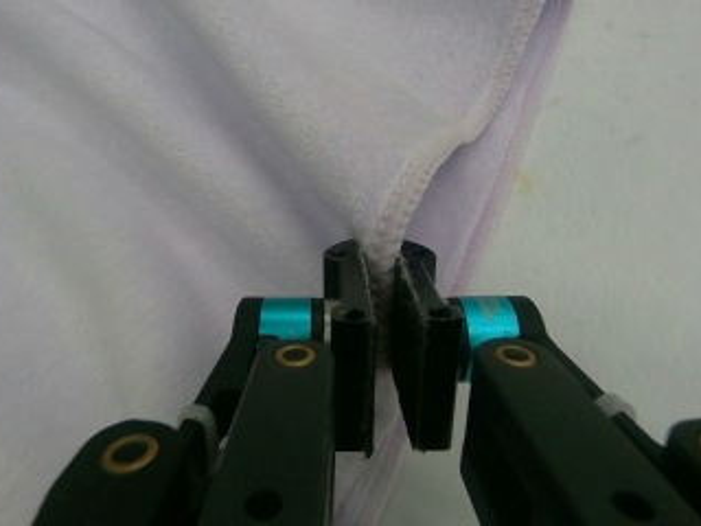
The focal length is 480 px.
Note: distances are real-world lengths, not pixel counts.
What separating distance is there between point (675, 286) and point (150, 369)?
13.4cm

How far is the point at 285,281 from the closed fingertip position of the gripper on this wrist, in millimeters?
22

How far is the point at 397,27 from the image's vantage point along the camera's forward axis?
0.173 meters

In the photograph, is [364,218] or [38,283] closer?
[364,218]

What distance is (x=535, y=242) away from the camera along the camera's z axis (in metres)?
0.136

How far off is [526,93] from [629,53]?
0.039 m

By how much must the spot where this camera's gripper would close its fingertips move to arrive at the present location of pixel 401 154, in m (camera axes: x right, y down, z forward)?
(0.009, -0.034, 0.000)

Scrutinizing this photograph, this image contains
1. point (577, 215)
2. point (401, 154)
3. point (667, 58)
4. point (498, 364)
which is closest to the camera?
point (498, 364)

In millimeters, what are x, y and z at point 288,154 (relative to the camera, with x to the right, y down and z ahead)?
(-17, -29, 126)

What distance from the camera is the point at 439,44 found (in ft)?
0.532

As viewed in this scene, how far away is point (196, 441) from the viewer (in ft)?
0.191

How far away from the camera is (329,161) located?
11.4 cm

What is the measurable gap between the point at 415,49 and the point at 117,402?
0.141 metres

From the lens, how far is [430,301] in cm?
8.1

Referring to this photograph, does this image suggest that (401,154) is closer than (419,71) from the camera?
Yes

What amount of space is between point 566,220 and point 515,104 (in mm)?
45

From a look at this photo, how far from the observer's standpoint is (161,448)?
2.15 inches

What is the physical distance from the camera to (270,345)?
0.072m

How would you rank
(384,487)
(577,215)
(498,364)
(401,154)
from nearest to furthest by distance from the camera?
(498,364) < (384,487) < (401,154) < (577,215)

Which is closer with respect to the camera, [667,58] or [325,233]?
[325,233]

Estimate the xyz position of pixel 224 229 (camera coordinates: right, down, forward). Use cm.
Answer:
(-3.5, -0.9, 13.1)

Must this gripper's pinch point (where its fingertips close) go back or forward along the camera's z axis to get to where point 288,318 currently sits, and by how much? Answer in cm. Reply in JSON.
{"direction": "back", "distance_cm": 3.1}

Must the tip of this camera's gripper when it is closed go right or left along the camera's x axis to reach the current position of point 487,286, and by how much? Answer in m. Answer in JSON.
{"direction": "right", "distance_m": 0.034}

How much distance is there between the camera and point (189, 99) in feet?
0.496

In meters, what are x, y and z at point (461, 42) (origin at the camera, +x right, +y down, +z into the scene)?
(0.037, -0.073, 0.160)

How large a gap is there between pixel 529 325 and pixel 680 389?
62mm

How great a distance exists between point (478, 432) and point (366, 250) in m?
0.045
